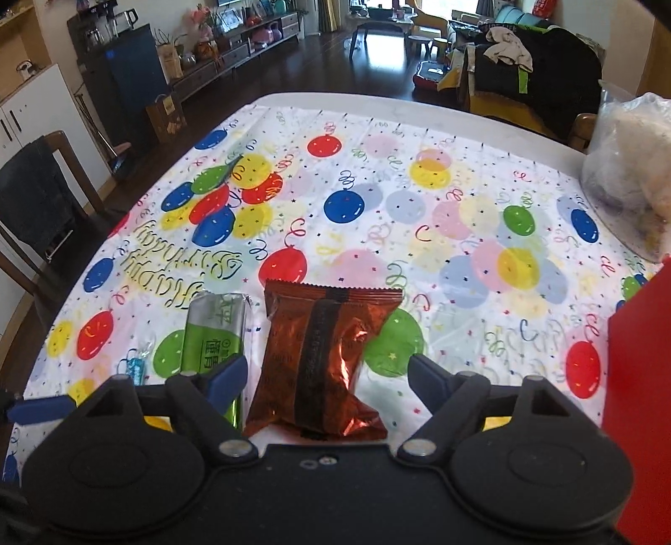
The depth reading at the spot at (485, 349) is 0.7 feet.
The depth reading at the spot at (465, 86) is 4.7 feet.
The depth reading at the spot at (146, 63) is 4.7 feet.
